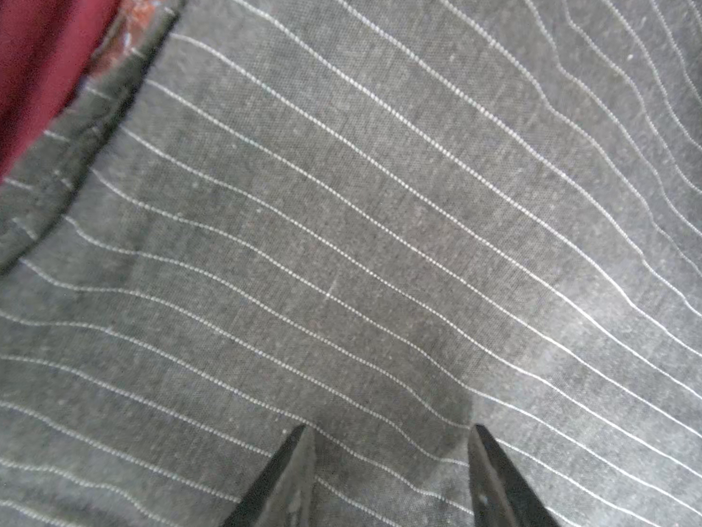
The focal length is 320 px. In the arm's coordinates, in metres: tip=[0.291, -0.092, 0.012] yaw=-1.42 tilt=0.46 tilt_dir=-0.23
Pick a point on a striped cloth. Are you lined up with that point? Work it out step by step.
Striped cloth: at (397, 209)
Spot straight below the gripper: (383, 434)
Gap right in the picture ~ 0.004 m
Gap up in the picture ~ 0.065 m
Picture right, in the arm's axes = (cos(yaw), sin(yaw)) = (cos(-1.42), sin(-1.42)) = (0.150, -0.989)
Picture up, in the arm's axes = (-sin(yaw), cos(yaw)) = (0.989, 0.150)
Move = gap right * picture right + gap up * picture up = 0.004 * (0.150, -0.989) + 0.065 * (0.989, 0.150) = (0.065, 0.006) m
New position = tip + move = (0.291, -0.092) + (0.065, 0.006) = (0.356, -0.086) m
Distance to move = sqrt(0.065**2 + 0.006**2) = 0.065 m
Lined up (within 0.02 m)? 0.065 >= 0.02, so no
